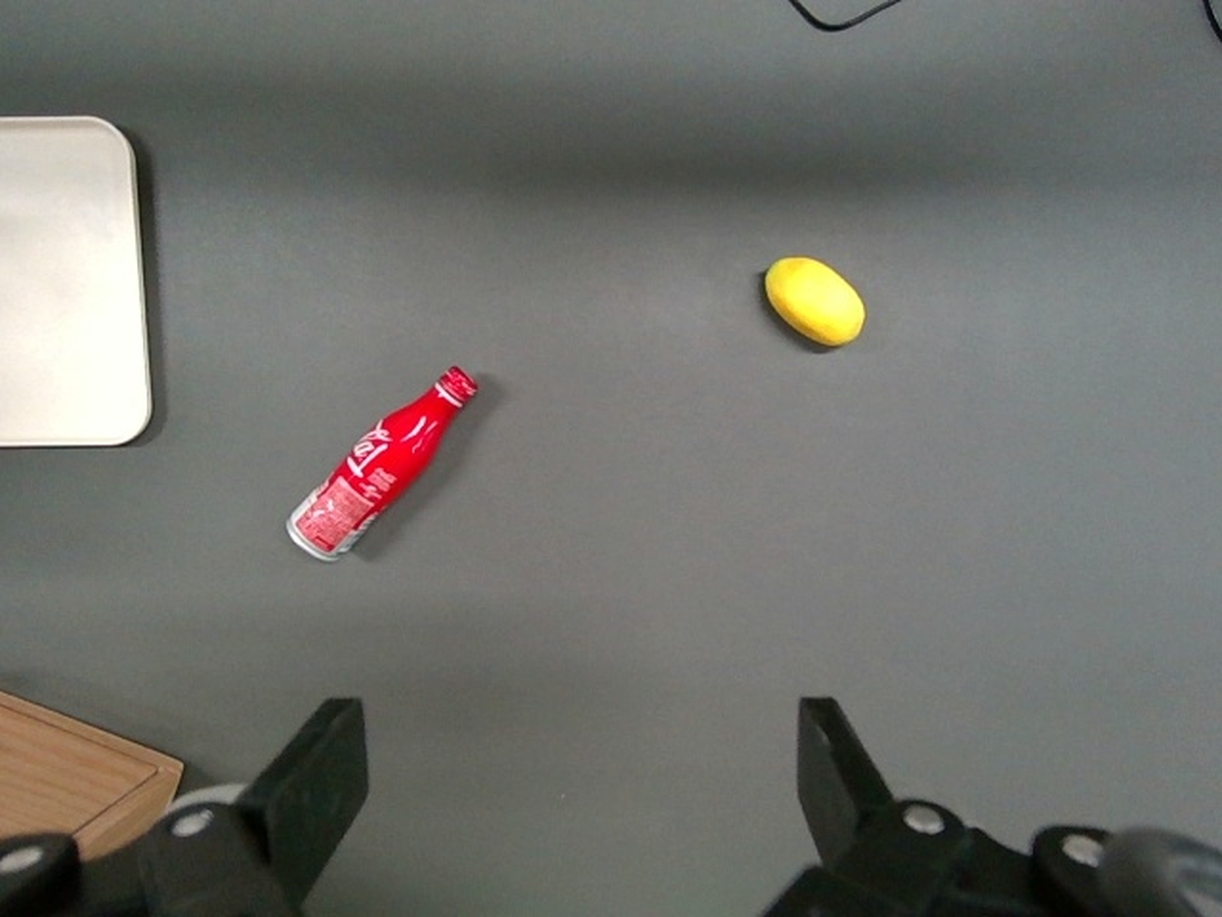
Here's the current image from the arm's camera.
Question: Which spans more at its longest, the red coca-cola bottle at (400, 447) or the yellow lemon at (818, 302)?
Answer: The red coca-cola bottle.

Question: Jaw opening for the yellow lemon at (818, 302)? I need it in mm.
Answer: Around 47 mm.

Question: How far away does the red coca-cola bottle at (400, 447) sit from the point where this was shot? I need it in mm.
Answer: Around 543 mm.

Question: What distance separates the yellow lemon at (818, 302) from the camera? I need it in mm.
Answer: Around 537 mm.

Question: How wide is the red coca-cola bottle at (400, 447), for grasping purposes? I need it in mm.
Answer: Around 48 mm.

